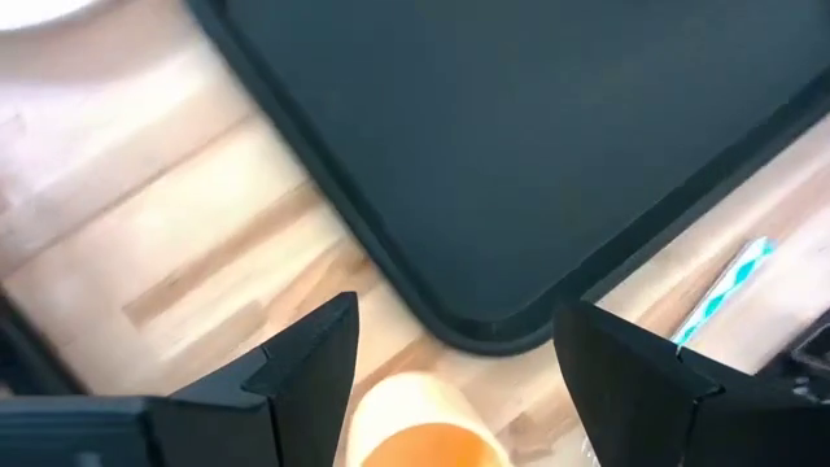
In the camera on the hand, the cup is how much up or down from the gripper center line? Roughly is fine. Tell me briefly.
It's 111 mm down.

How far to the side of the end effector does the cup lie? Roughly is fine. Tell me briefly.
Roughly 16 mm left.

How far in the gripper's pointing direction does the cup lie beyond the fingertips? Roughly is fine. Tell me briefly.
I'd say 88 mm.

